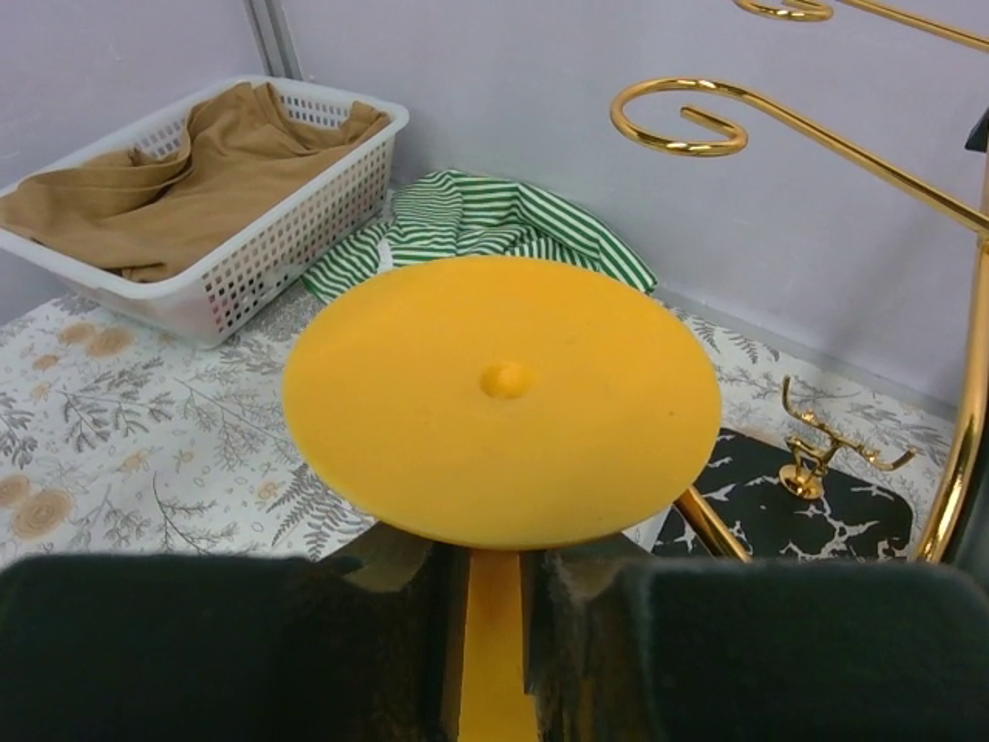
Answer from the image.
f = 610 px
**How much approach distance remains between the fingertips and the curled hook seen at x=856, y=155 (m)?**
~0.096 m.

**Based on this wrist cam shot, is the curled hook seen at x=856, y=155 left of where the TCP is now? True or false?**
False.

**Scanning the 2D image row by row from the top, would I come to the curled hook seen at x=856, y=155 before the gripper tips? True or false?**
True.

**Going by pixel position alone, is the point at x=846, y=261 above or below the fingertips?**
Above.

